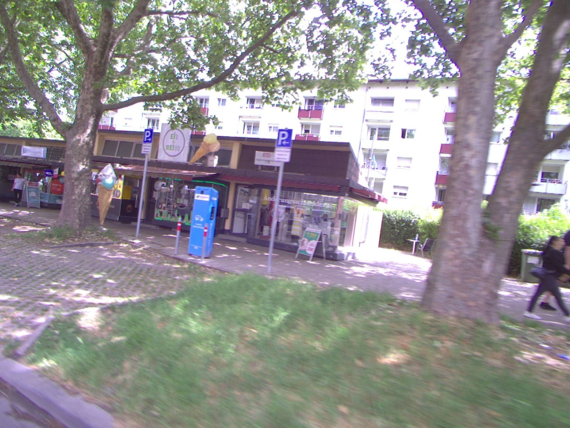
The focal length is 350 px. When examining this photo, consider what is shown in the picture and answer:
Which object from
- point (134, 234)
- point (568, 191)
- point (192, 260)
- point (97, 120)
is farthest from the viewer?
point (568, 191)

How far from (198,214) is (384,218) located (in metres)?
14.5

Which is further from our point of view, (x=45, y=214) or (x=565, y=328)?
(x=45, y=214)

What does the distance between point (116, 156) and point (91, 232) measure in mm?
7866

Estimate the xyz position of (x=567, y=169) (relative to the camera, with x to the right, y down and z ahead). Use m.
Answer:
(23.79, -3.55, 30.28)

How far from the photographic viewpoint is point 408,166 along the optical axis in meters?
34.9

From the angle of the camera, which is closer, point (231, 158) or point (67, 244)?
point (67, 244)

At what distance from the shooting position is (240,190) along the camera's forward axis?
14762 mm

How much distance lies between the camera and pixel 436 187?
3373 centimetres

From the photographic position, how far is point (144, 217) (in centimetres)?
1591

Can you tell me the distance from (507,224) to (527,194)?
1.62ft

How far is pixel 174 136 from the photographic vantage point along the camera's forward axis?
14338 mm

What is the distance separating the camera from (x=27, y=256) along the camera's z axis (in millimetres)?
7253

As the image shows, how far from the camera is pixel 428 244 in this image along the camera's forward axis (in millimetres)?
17624

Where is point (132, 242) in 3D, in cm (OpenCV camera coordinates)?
(-440, 79, 1004)

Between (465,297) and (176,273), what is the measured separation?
557cm

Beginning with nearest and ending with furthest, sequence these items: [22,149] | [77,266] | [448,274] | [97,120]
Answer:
[448,274] → [77,266] → [97,120] → [22,149]

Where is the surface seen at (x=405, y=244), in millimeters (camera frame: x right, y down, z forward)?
(7124, 1754, 20937)

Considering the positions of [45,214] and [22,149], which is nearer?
[45,214]

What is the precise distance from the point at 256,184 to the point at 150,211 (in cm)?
596

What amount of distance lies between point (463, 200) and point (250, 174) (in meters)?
8.98

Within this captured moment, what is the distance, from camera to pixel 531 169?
4.64m

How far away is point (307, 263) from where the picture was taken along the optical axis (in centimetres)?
1049
